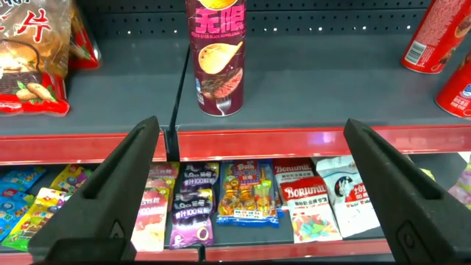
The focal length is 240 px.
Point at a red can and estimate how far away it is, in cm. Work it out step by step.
Position in the image: (445, 24)
Opposite edges: (420, 24), (458, 44)
Size in the image = √((458 − 420)² + (44 − 24)²) = 43 px
Actual size ≈ 6.3 cm
Depth = focal length × actual size ÷ size in the image = 240 × 6.3 ÷ 43 = 35.2 cm
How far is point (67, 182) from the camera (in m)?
0.717
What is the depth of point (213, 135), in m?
0.303
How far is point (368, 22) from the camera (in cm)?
51.2
